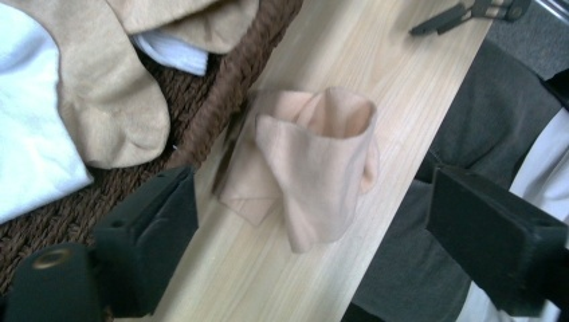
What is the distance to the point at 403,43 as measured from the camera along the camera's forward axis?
24.3cm

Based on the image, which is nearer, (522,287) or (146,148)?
(522,287)

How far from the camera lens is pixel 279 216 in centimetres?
22.4

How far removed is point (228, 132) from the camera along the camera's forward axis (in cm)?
21.4

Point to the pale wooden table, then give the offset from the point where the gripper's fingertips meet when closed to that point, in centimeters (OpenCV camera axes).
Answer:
(376,74), offset (6.6, -7.9, 12.5)

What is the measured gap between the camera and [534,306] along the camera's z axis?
66 mm

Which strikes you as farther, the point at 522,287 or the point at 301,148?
the point at 301,148

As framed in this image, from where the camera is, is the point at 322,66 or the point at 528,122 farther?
the point at 528,122

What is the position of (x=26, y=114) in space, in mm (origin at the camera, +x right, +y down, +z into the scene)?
(-155, -28, 174)

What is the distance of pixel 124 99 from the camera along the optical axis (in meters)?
0.188

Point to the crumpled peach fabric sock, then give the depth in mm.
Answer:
[312,161], 170 mm

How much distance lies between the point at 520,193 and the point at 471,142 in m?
0.078

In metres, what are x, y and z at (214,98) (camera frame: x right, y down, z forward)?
(-0.038, -0.034, 0.158)

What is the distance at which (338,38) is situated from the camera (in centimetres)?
23.2

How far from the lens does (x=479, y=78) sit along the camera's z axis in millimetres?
355

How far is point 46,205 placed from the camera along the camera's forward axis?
0.189 meters

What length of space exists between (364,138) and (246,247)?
0.392 feet

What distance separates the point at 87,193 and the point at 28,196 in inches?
1.17

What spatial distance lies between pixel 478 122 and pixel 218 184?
33.0cm
